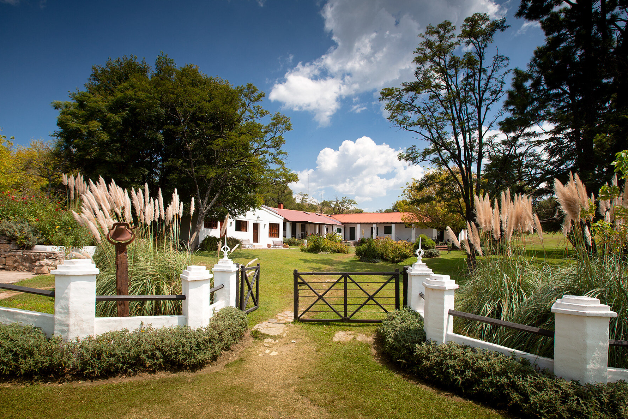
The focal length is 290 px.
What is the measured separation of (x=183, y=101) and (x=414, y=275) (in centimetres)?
1601

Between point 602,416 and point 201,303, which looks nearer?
point 602,416

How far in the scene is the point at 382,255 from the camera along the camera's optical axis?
17.7 m

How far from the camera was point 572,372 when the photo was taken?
2.78 m

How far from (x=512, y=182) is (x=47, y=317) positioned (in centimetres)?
1620

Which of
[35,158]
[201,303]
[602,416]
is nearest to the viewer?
[602,416]

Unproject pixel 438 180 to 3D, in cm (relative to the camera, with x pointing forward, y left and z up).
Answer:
(1830, -783, 181)

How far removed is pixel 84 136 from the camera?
16451mm

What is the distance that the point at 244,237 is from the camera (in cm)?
2544

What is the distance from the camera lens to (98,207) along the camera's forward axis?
5222 millimetres

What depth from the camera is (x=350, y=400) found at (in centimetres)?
327

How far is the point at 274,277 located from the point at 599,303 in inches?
377

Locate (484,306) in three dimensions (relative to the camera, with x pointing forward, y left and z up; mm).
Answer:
(3924, -2334, -1333)

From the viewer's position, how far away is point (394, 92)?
14.6 meters

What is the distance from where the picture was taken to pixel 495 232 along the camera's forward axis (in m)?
4.70

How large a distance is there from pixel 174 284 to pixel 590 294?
5.73 metres

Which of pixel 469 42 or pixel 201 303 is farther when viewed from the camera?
pixel 469 42

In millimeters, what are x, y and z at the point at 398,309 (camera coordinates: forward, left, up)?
(5704, -1660, -1974)

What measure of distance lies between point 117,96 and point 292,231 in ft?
71.7

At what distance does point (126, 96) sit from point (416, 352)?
61.4 ft

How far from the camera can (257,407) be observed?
3.19 m

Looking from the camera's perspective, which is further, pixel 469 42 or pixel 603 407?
pixel 469 42

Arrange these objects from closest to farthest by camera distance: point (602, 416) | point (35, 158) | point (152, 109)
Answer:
point (602, 416)
point (152, 109)
point (35, 158)
